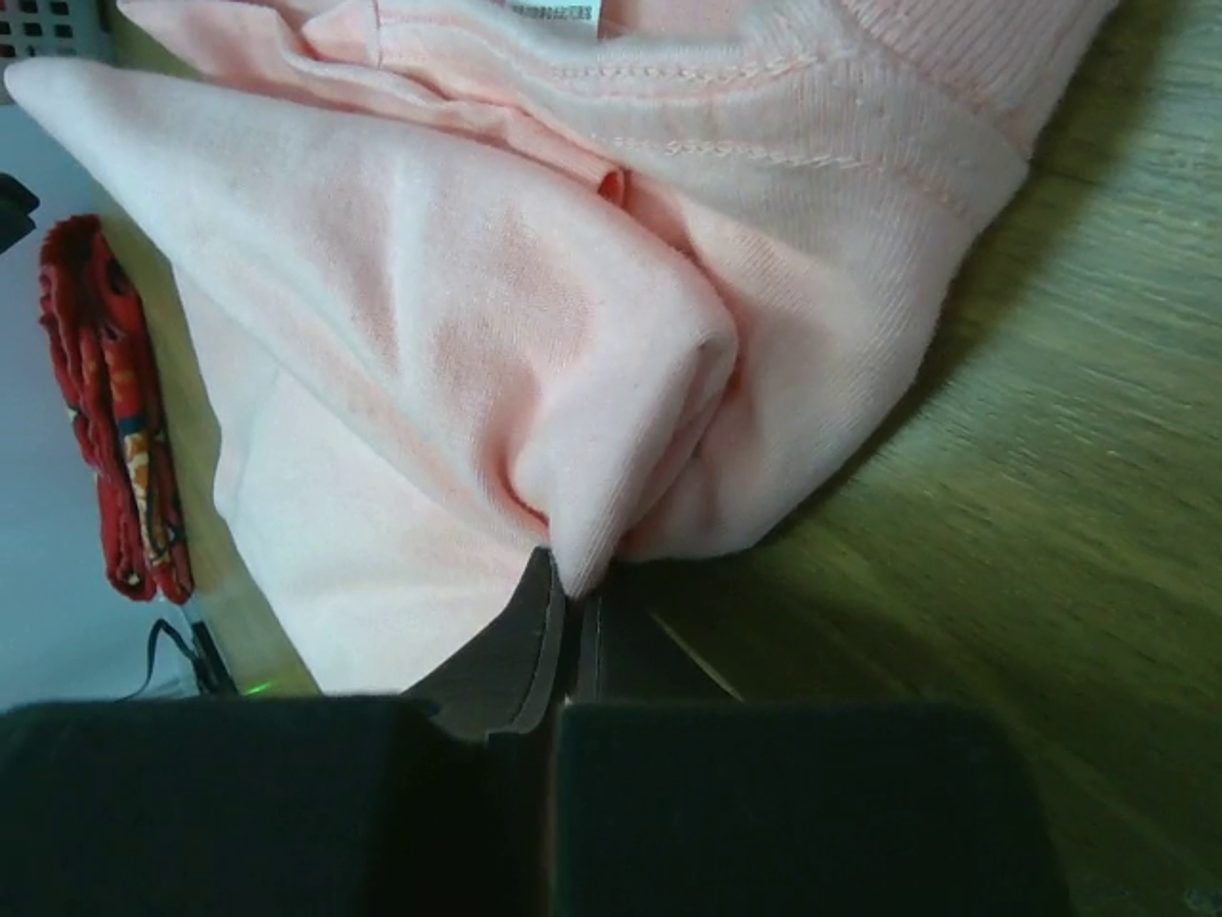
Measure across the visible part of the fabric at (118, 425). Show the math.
Real span ~ 30.9 cm
Edge pixels: (67, 220), (160, 592)
Span in pixels = sqrt((160 - 67)**2 + (592 - 220)**2) = 383 px
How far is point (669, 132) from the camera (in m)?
0.102
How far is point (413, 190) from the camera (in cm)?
13.3
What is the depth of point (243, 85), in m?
0.186
